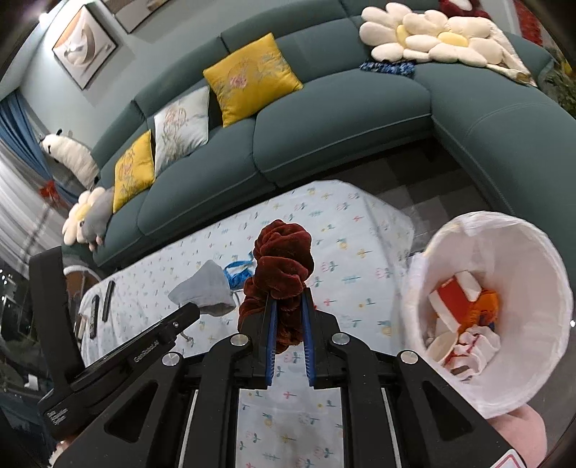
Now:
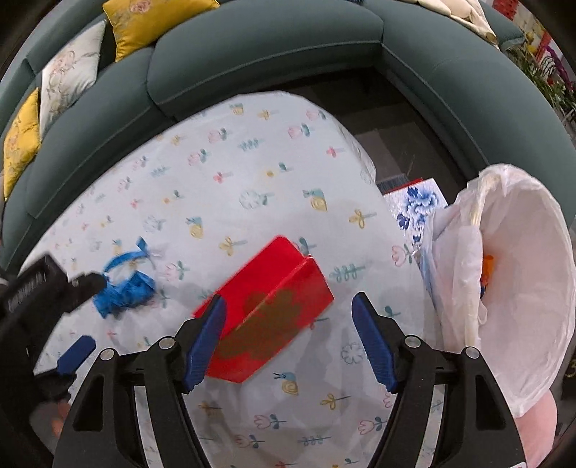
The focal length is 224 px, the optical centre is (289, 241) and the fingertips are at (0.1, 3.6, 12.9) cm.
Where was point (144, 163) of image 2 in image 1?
[256, 216]
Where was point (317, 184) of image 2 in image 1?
[345, 235]
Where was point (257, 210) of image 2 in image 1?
[313, 247]
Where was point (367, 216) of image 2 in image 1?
[367, 252]
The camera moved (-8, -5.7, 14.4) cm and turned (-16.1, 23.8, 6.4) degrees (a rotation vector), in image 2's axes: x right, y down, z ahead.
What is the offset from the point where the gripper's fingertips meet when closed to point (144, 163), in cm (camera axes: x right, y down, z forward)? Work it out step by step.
In image 1: (256, 216)
Lens distortion: too large to triangulate
Estimated depth ≈ 19.5 cm
Right of the camera ≈ -15.9 cm
Down from the camera ≈ -8.6 cm
Offset = (right, down, depth) - fingertips = (-15.9, -8.6, 19.5) - (0.1, 3.6, 12.9) = (-16.0, -12.2, 6.6) cm
Is that point where the fingertips would close? no
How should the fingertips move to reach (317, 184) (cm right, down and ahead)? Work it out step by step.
In image 1: (345, 235)
Lens distortion: small
Without the rotation = (345, 235) rotated by (16.1, -23.8, -6.4) degrees = (246, 168)
Shift in x = 246 - 317 = -71 px
Pixels from centre = 246 - 289 = -43 px
Depth = (focal length · move right - pixels from centre · move ahead) / shift = (224 · (-8) - (-43) · 14.4) / (-71) = (-1792 - (-619.2)) / (-71) = -1172.8 / (-71) = 16.5 cm
Right of the camera ≈ 2.2 cm
Down from the camera ≈ -4.4 cm
Offset = (right, down, depth) - fingertips = (2.2, -4.4, 16.5) - (0.1, 3.6, 12.9) = (2.1, -8.0, 3.6) cm
Is that point where the fingertips would close? no
